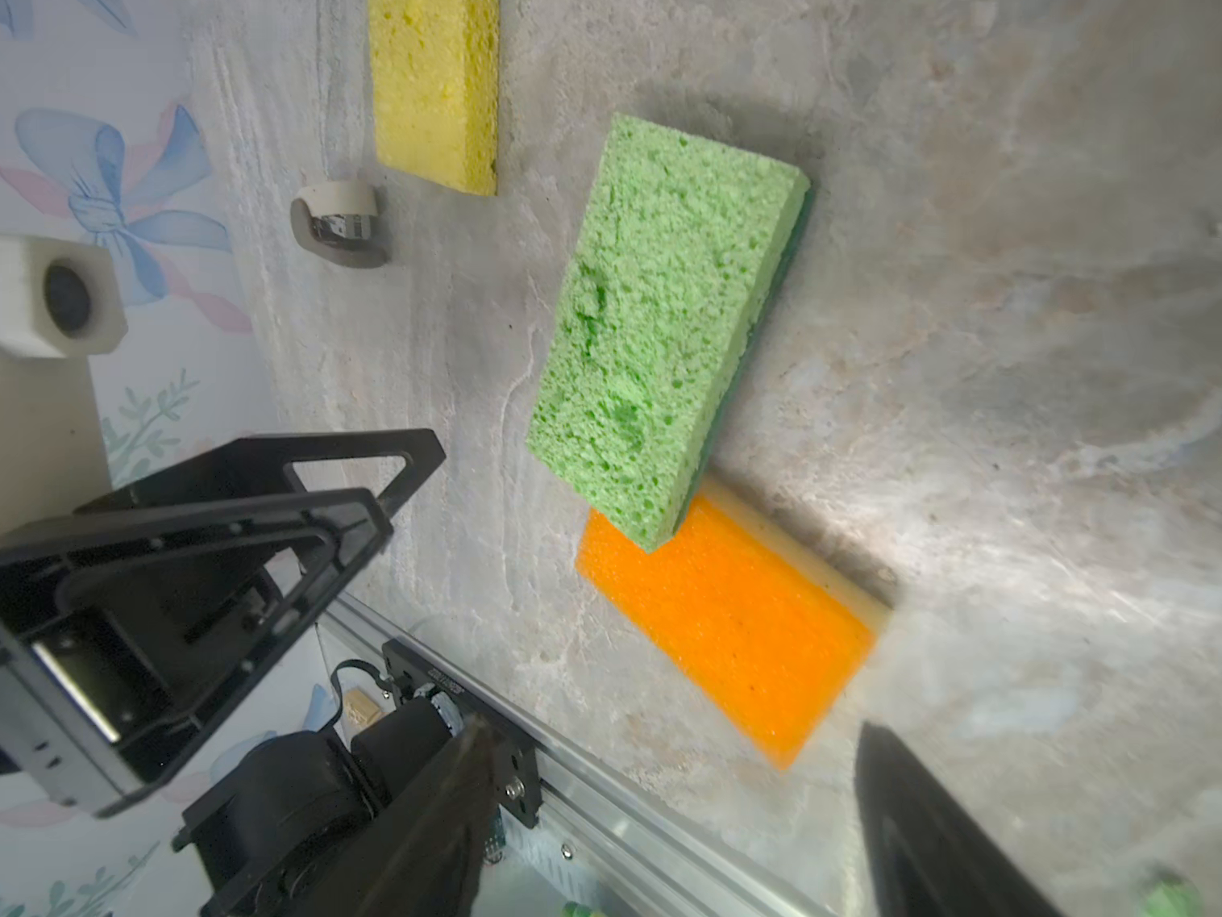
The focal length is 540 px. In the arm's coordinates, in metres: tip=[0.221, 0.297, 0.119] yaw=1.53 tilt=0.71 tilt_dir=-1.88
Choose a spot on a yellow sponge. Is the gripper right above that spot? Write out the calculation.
Yellow sponge: at (433, 6)
Spot straight below the gripper: (878, 535)
Gap right in the picture: about -0.185 m
Gap up in the picture: about 0.172 m
Picture right, in the arm's axes = (cos(yaw), sin(yaw)) = (cos(1.53), sin(1.53)) = (0.041, 0.999)
Picture up, in the arm's axes = (-sin(yaw), cos(yaw)) = (-0.999, 0.041)
Move = gap right * picture right + gap up * picture up = -0.185 * (0.041, 0.999) + 0.172 * (-0.999, 0.041) = (-0.179, -0.178) m
Goal = tip + move = (0.221, 0.297) + (-0.179, -0.178) = (0.042, 0.119) m
Length of the move = sqrt((-0.179)^2 + (-0.178)^2) = 0.252 m
Lined up (within 0.02 m)? 0.252 >= 0.02, so no
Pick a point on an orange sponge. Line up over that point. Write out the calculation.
Orange sponge: at (744, 606)
Spot straight below the gripper: (878, 535)
Gap right in the picture: about -0.038 m
Gap up in the picture: about -0.030 m
Picture right, in the arm's axes = (cos(yaw), sin(yaw)) = (cos(1.53), sin(1.53)) = (0.041, 0.999)
Picture up, in the arm's axes = (-sin(yaw), cos(yaw)) = (-0.999, 0.041)
Move = gap right * picture right + gap up * picture up = -0.038 * (0.041, 0.999) + (-0.030) * (-0.999, 0.041) = (0.028, -0.039) m
Goal = tip + move = (0.221, 0.297) + (0.028, -0.039) = (0.249, 0.258) m
Length of the move = sqrt(0.028^2 + (-0.039)^2) = 0.048 m
Lined up already (within 0.02 m)? 0.048 >= 0.02, so no
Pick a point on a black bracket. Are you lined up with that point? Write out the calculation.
Black bracket: at (518, 788)
Spot straight below the gripper: (878, 535)
Gap right in the picture: about -0.211 m
Gap up in the picture: about -0.230 m
Picture right, in the arm's axes = (cos(yaw), sin(yaw)) = (cos(1.53), sin(1.53)) = (0.041, 0.999)
Picture up, in the arm's axes = (-sin(yaw), cos(yaw)) = (-0.999, 0.041)
Move = gap right * picture right + gap up * picture up = -0.211 * (0.041, 0.999) + (-0.230) * (-0.999, 0.041) = (0.221, -0.220) m
Goal = tip + move = (0.221, 0.297) + (0.221, -0.220) = (0.442, 0.077) m
Length of the move = sqrt(0.221^2 + (-0.220)^2) = 0.312 m
Lined up (within 0.02 m)? 0.312 >= 0.02, so no
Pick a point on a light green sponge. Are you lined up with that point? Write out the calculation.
Light green sponge: at (691, 207)
Spot straight below the gripper: (878, 535)
Gap right in the picture: about -0.056 m
Gap up in the picture: about 0.094 m
Picture right, in the arm's axes = (cos(yaw), sin(yaw)) = (cos(1.53), sin(1.53)) = (0.041, 0.999)
Picture up, in the arm's axes = (-sin(yaw), cos(yaw)) = (-0.999, 0.041)
Move = gap right * picture right + gap up * picture up = -0.056 * (0.041, 0.999) + 0.094 * (-0.999, 0.041) = (-0.096, -0.052) m
Goal = tip + move = (0.221, 0.297) + (-0.096, -0.052) = (0.125, 0.245) m
Length of the move = sqrt((-0.096)^2 + (-0.052)^2) = 0.109 m
Lined up (within 0.02 m)? 0.109 >= 0.02, so no
